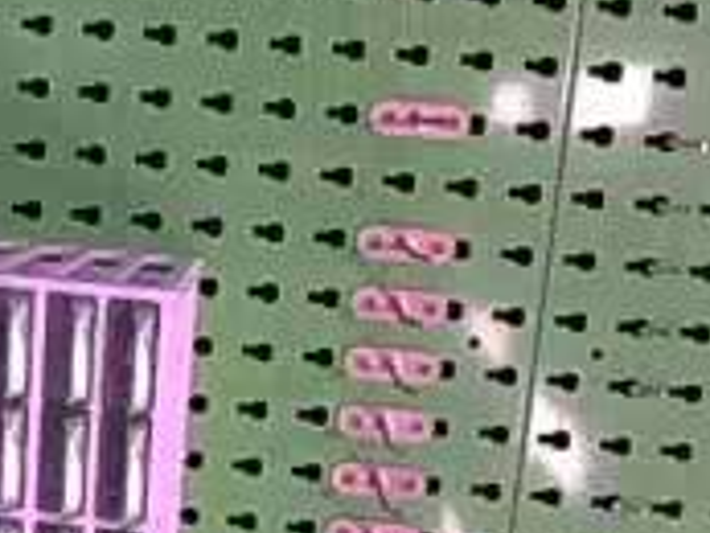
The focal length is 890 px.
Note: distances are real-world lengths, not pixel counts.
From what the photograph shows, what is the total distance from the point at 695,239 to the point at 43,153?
20.90 inches

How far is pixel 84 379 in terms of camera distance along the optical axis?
562mm

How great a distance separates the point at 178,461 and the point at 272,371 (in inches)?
4.15

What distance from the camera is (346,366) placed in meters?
0.735

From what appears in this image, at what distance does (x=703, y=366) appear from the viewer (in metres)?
0.754

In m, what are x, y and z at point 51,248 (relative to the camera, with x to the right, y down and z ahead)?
(-0.246, -0.015, 0.691)

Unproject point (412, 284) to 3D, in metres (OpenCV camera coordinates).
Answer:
(0.044, 0.015, 0.728)

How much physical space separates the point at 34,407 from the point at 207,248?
8.08 inches

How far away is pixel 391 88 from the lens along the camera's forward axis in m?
0.702

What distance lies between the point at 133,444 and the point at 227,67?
0.303 metres

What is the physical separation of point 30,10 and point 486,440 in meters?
0.508

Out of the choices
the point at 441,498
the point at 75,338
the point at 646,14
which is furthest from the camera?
the point at 441,498

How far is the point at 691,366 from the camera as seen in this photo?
0.754 m

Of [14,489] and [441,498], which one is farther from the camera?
[441,498]

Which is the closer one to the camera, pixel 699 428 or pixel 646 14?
pixel 646 14

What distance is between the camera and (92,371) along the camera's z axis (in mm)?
562

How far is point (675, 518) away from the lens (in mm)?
779

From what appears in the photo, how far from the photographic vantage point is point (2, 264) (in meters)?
0.600

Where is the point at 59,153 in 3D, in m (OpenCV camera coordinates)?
(-0.240, -0.091, 0.691)

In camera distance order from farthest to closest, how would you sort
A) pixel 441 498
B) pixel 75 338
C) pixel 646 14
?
pixel 441 498
pixel 646 14
pixel 75 338

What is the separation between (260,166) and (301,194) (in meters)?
0.040

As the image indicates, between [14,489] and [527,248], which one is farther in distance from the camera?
[527,248]

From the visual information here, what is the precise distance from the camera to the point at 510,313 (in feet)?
2.461
